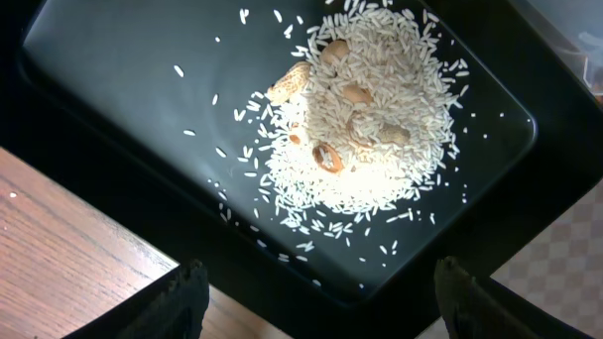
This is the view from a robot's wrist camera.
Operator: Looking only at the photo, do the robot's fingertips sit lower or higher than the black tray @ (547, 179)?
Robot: lower
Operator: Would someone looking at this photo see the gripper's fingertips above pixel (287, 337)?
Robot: yes
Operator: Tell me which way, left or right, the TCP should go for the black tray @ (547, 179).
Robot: right
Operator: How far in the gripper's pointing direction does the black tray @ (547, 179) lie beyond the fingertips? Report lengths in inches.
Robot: 3.1
